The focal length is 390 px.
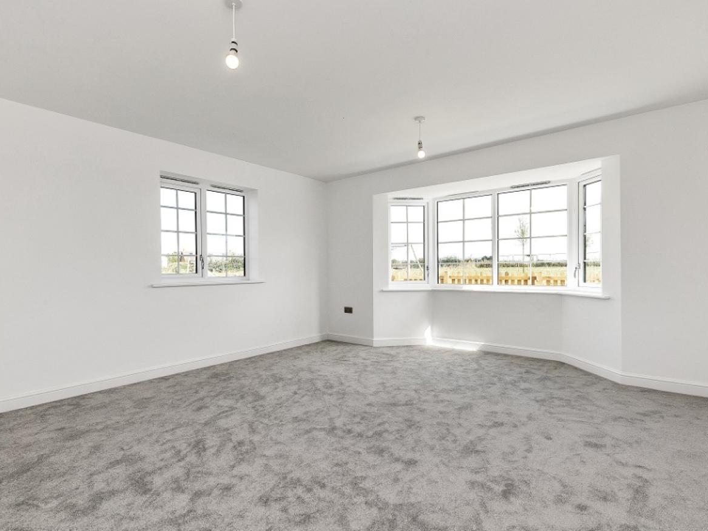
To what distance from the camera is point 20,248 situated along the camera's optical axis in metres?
3.20

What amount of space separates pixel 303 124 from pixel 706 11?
2949 millimetres

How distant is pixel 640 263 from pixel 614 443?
1984mm

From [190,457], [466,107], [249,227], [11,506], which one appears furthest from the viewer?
[249,227]

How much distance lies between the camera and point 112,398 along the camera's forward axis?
339 centimetres

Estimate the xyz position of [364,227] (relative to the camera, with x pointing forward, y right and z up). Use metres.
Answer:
(5.89, 0.15, 0.59)

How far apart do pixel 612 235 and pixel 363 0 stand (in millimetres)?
3424

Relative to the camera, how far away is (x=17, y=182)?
3189mm

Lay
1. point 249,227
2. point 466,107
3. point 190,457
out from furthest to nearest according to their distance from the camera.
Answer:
point 249,227 > point 466,107 > point 190,457

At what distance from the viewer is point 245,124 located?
3.77 m

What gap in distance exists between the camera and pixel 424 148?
182 inches

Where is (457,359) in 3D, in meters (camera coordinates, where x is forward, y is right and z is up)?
(4.86, 1.29, -1.18)

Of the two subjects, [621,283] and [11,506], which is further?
[621,283]

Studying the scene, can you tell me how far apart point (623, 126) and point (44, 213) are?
5458 millimetres

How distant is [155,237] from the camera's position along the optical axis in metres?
4.10

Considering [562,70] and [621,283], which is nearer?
[562,70]

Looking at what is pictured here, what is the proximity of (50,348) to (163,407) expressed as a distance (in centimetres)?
119

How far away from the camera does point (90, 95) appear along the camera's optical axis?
309 centimetres

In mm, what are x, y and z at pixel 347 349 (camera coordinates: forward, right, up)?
(5527, -95, -1202)

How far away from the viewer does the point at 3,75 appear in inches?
108

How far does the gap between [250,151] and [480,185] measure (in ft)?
9.87

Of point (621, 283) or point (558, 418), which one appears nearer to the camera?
point (558, 418)

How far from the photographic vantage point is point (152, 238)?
13.4 ft
